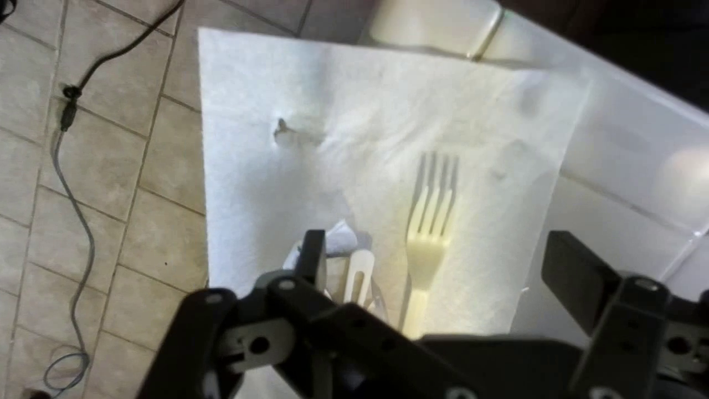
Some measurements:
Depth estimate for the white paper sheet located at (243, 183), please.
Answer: The depth is 21.2cm.
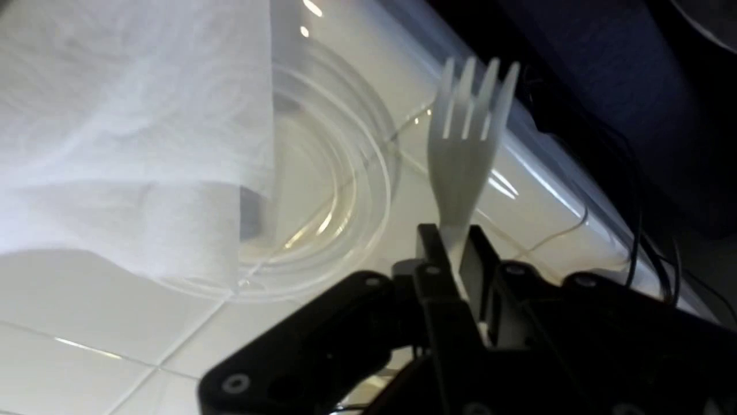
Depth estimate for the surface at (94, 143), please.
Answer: The depth is 21.4cm.
